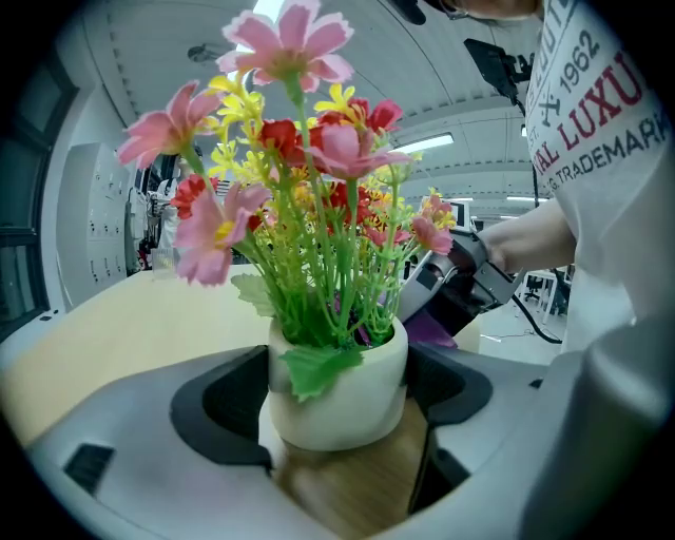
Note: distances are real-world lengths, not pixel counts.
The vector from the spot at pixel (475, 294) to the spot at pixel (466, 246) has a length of 57 millimetres.
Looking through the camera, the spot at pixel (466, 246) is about 151 millimetres away.
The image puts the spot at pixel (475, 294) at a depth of 149 millimetres.
